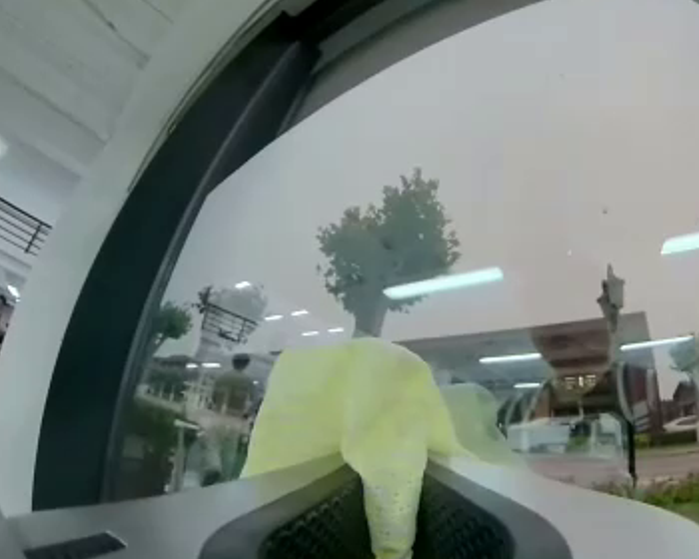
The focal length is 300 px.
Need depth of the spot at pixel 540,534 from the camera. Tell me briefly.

Around 6.1 cm.

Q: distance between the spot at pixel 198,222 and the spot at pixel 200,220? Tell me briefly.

Best guess: 0.7 cm.

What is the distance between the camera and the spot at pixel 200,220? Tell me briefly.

Around 66.3 cm.

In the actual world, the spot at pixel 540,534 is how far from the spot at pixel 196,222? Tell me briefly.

~74.6 cm

